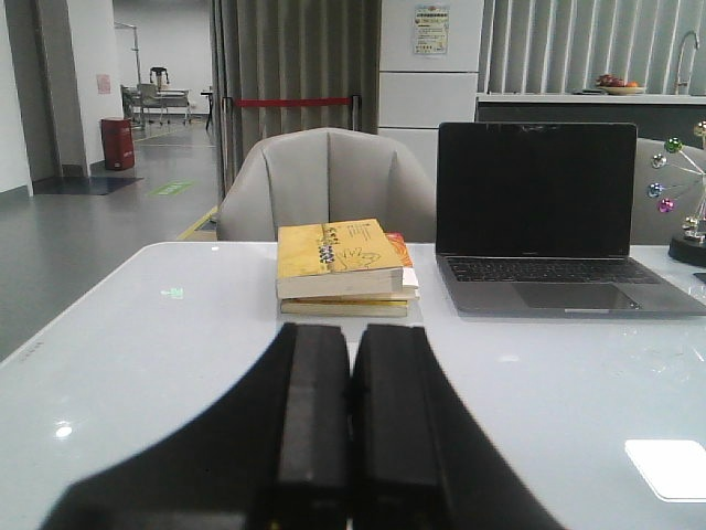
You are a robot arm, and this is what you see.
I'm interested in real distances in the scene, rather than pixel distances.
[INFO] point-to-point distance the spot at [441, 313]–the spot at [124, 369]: 36cm
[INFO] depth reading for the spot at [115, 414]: 46cm
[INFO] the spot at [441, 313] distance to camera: 66cm
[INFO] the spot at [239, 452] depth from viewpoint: 7cm
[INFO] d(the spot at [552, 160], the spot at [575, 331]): 31cm
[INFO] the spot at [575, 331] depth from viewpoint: 61cm
